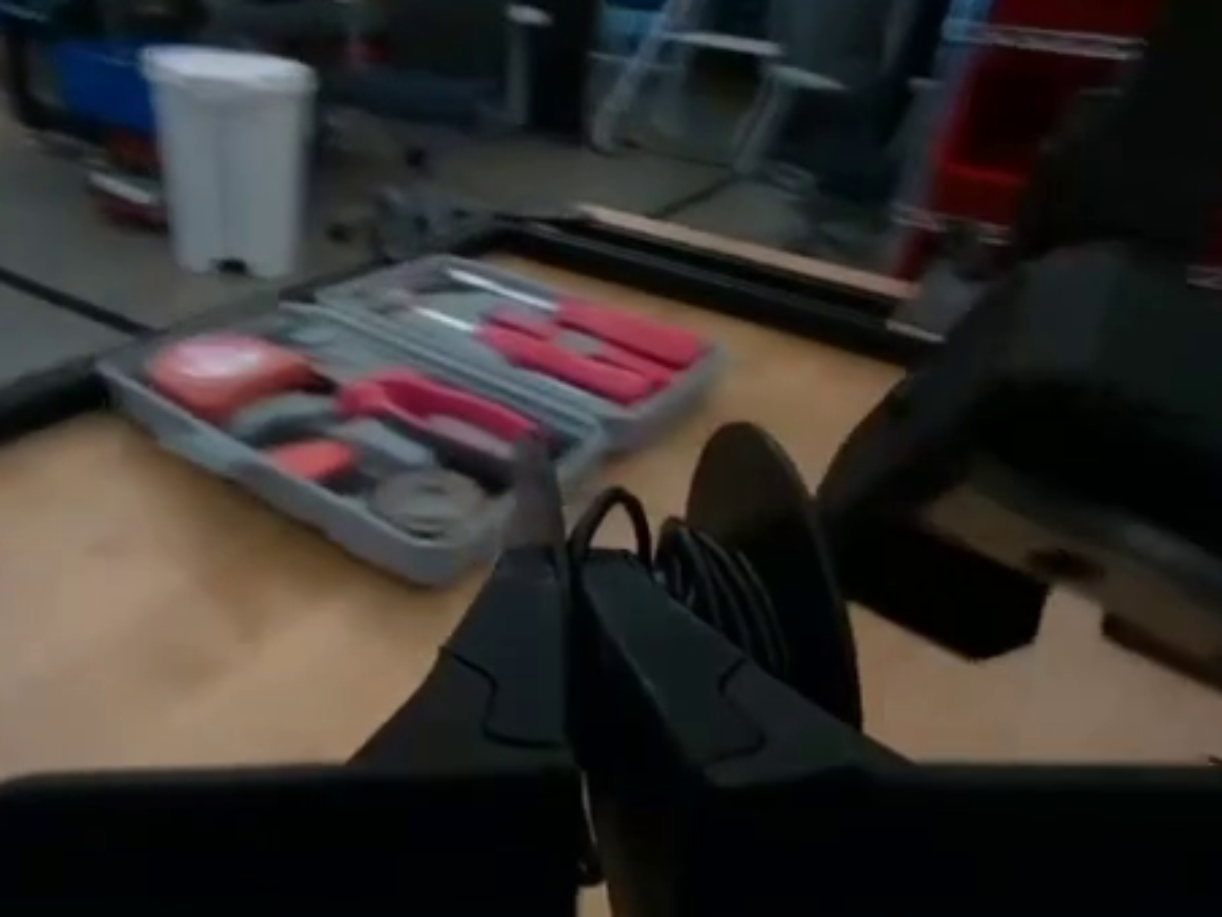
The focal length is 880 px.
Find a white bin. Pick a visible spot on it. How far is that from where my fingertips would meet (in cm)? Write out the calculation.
Where the fingertips would meet: at (581, 590), depth ≈ 11.0 cm
White bin: at (233, 96), depth ≈ 236.8 cm
Ahead = object depth - fingertip depth = 236.8 - 11.0 = 225.8 cm
Right of the fingertips ≈ -73.4 cm
Down from the fingertips ≈ -94.6 cm
Straight-line distance = √(ahead² + right² + down²) = √(225.8² + (-73.4)² + (-94.6)²) = 255.6 cm
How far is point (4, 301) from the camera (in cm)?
237.3
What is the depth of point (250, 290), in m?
2.600
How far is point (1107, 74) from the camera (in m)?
1.370
